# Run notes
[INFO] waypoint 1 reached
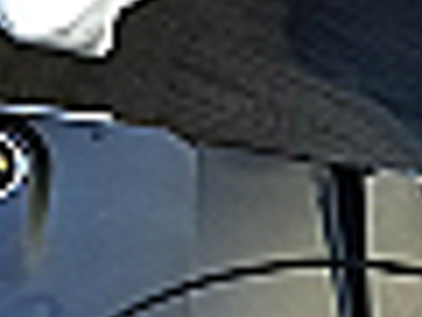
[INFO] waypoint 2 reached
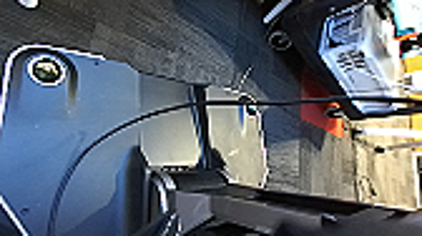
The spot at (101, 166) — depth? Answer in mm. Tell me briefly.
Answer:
Roughly 434 mm.
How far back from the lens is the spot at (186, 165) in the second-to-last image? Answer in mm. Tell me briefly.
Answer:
601 mm, roughly.
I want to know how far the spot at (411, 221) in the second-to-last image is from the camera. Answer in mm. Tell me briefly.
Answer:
Somewhere near 694 mm.
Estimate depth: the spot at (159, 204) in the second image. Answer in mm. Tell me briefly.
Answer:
Around 414 mm.
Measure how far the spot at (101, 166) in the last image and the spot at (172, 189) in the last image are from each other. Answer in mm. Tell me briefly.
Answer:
Around 146 mm.
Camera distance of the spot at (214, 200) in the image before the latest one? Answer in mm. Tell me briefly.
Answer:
Roughly 642 mm from the viewpoint.
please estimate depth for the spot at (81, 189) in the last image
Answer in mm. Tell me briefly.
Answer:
406 mm from the camera.
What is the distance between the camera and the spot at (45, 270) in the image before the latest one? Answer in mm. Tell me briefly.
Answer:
522 mm.
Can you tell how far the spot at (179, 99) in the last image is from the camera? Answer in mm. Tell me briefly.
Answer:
Roughly 636 mm.
